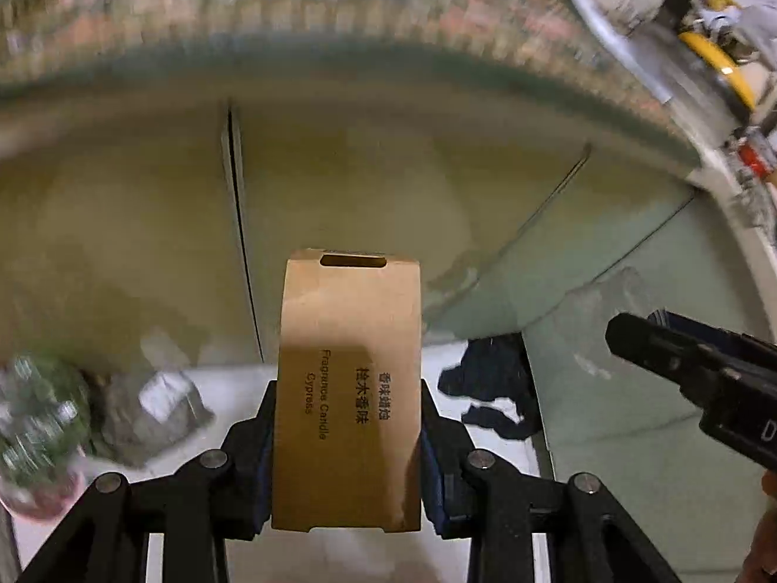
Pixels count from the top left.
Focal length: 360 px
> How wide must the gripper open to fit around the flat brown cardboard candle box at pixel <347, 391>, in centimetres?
3.8
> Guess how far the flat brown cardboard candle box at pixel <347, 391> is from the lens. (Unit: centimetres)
9.1
